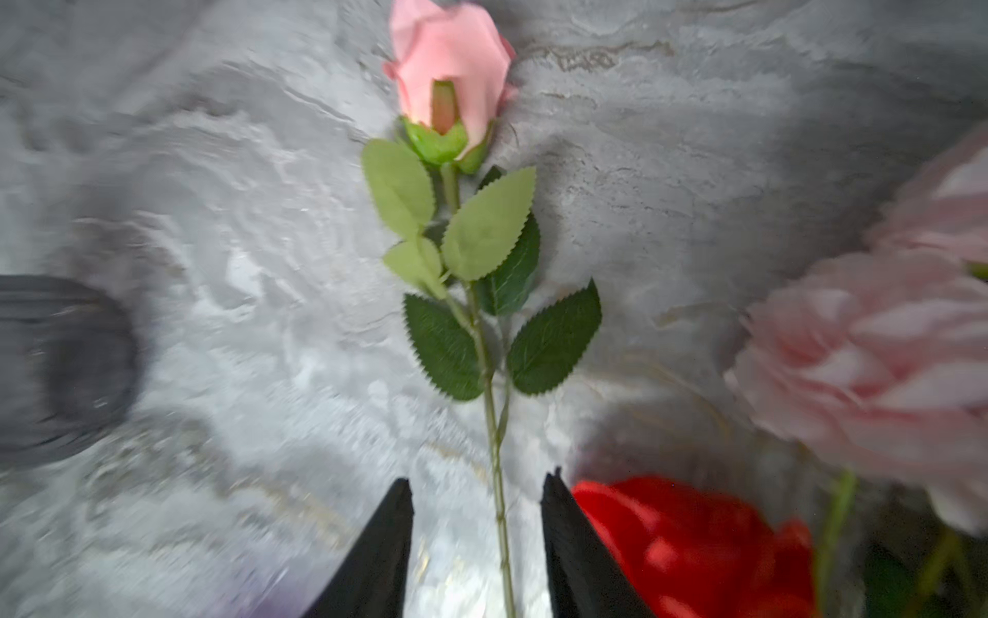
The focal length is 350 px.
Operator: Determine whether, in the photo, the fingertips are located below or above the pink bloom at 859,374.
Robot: Below
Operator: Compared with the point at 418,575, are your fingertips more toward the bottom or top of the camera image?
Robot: Top
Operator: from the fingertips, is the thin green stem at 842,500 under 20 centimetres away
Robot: Yes
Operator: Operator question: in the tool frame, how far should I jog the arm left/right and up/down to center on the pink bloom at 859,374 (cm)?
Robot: right 10.5, up 2.8
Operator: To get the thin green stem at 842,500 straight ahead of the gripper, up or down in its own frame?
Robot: down
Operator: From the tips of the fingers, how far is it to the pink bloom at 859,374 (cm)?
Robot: 11.0
